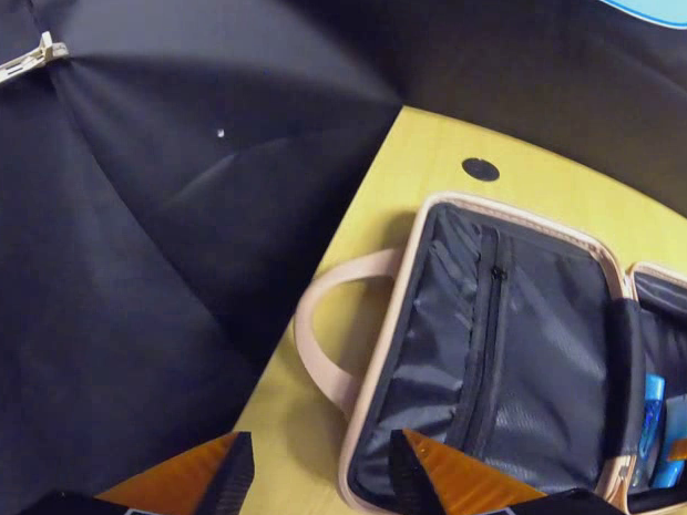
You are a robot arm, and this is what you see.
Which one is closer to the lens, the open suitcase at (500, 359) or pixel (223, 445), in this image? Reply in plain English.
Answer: pixel (223, 445)
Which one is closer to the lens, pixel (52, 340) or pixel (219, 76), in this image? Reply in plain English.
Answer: pixel (52, 340)
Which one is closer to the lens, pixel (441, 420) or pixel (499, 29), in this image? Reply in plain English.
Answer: pixel (441, 420)
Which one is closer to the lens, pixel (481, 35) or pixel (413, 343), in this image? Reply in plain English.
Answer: pixel (413, 343)
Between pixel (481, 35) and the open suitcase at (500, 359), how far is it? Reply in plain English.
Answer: About 420 mm apart.
